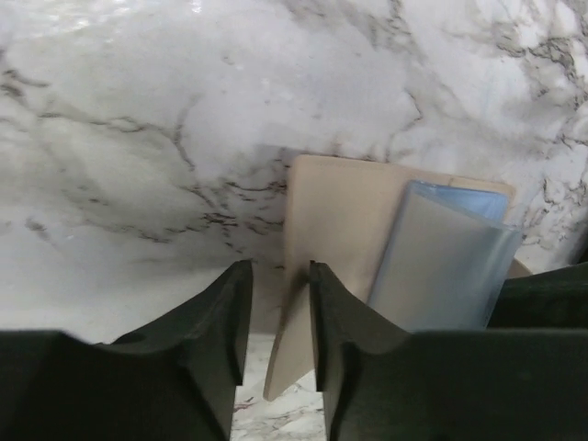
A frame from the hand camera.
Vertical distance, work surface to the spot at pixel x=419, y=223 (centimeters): 1.8
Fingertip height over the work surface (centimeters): 1.8
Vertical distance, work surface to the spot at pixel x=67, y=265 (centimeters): 0.0
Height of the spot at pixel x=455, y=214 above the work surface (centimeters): 3.4
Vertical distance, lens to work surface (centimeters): 13.6
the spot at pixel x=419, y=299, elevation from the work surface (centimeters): 3.4
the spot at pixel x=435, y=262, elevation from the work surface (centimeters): 3.4
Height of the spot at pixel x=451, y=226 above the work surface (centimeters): 3.4
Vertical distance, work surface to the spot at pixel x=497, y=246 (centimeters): 5.4
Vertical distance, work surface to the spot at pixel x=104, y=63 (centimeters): 0.0
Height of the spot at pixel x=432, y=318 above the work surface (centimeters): 4.4
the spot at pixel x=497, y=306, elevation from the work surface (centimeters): 6.0
